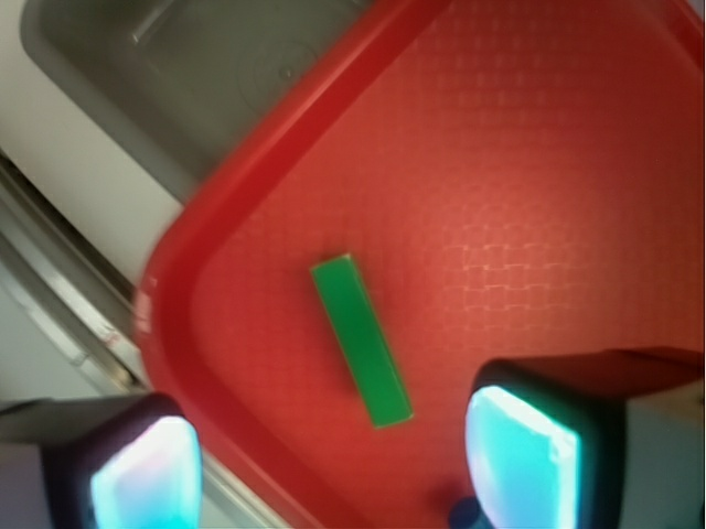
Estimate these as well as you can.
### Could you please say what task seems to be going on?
The gripper seems to be getting ready to pick up a block.

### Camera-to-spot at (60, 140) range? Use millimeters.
178 mm

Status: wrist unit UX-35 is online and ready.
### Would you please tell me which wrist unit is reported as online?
The wrist unit reported as online is UX-35.

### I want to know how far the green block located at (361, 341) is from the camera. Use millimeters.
138 mm

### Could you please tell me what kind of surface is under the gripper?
A red textured tray

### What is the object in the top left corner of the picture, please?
It is a grey plastic bin or container.

